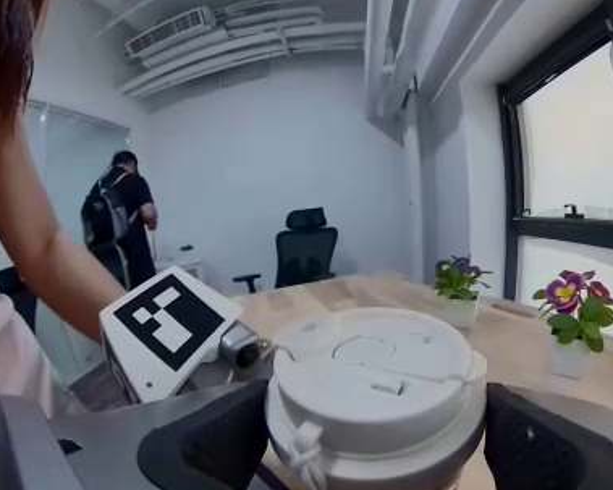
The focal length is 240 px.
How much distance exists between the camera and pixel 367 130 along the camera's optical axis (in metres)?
2.355

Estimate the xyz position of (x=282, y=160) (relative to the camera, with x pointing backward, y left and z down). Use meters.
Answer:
(-2.560, 0.269, -0.873)

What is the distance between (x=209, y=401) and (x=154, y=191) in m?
3.456

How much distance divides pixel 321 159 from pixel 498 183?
171.9 cm

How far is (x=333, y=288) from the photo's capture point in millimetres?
886

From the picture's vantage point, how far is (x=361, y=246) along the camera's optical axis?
8.109ft

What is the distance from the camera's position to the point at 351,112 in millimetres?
2370

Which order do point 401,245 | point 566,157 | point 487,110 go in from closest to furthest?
point 566,157, point 487,110, point 401,245

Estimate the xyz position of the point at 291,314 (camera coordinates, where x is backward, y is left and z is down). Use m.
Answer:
(-0.677, 0.045, 0.193)

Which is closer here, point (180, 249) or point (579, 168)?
point (579, 168)

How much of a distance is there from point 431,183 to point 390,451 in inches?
90.38

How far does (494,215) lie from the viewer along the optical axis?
3.873 feet

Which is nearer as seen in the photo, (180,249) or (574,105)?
(574,105)

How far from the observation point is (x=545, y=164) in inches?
33.57

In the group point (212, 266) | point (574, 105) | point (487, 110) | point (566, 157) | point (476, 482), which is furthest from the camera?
point (212, 266)

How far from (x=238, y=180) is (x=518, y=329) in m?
2.731

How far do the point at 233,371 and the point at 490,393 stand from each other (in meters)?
0.147

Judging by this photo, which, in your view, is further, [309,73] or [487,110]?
[309,73]

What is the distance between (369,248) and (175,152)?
250.3 cm

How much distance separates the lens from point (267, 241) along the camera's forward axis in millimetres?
2666

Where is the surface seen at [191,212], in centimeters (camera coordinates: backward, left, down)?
(-281.9, 132.2, -37.7)

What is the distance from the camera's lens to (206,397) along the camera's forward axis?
2.75 inches

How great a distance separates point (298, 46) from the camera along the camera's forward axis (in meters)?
2.118
